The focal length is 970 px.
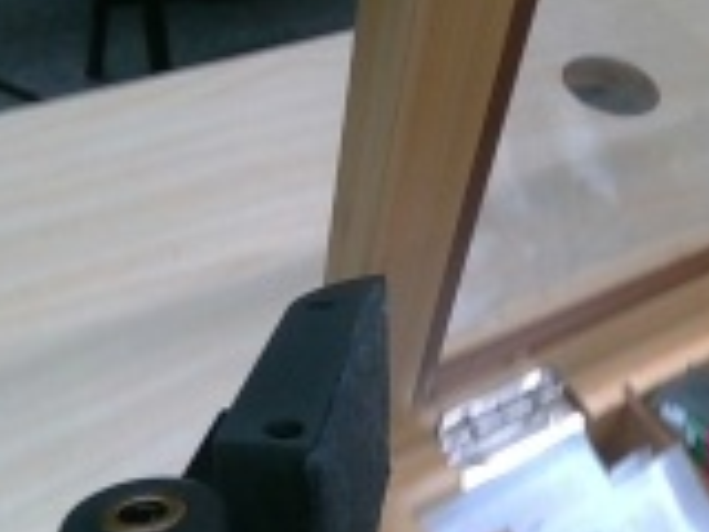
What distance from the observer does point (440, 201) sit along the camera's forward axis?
17.4 cm

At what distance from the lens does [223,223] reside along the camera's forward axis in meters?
0.38

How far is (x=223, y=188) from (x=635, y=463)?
21.5 centimetres

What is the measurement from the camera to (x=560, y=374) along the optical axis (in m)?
0.24

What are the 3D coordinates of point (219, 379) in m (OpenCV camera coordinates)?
(-0.043, 0.037, 0.324)

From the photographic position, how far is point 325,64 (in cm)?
45.5

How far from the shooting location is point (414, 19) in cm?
14.6

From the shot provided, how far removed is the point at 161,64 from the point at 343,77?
634mm

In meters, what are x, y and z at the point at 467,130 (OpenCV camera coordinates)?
(0.020, -0.023, 0.164)

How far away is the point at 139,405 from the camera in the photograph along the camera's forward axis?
1.031 feet

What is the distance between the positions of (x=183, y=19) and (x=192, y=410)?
134.3cm

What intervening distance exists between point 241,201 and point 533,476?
19.7cm

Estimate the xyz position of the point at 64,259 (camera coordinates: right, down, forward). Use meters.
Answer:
(-0.100, -0.002, 0.356)

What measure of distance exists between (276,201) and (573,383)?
18.0cm

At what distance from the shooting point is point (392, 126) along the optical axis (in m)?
0.16

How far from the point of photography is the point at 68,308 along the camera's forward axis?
340mm

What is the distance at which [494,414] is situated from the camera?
0.23 m
